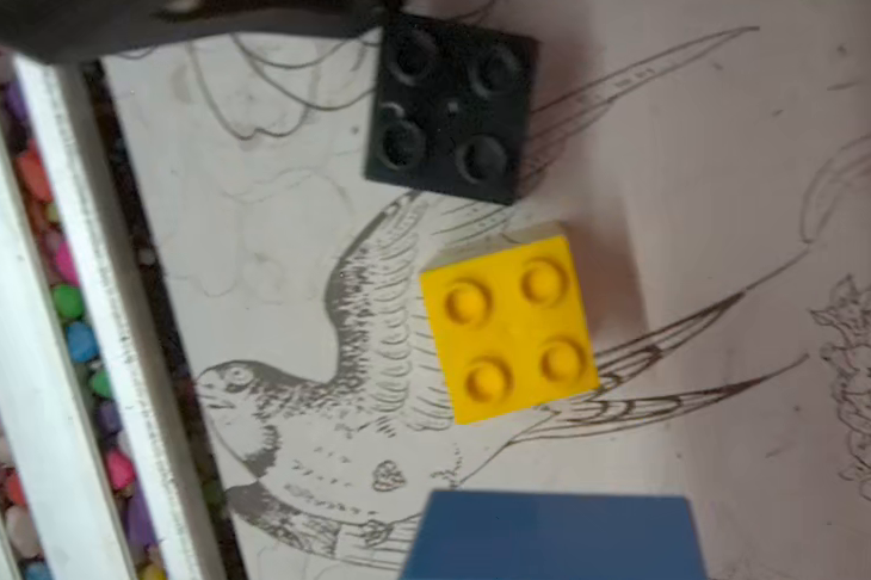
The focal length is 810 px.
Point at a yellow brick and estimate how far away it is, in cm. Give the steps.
Position in the image: (501, 301)
Edge pixels: (490, 253), (531, 406)
Apparent span = √((531 - 490)² + (406 - 253)²) = 158 px
Real span ≈ 3.1 cm
Distance from the camera = focal length × real span / apparent span = 810 × 3.1 / 158 = 15.9 cm
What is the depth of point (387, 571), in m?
0.218
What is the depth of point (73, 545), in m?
0.213
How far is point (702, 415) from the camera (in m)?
0.213
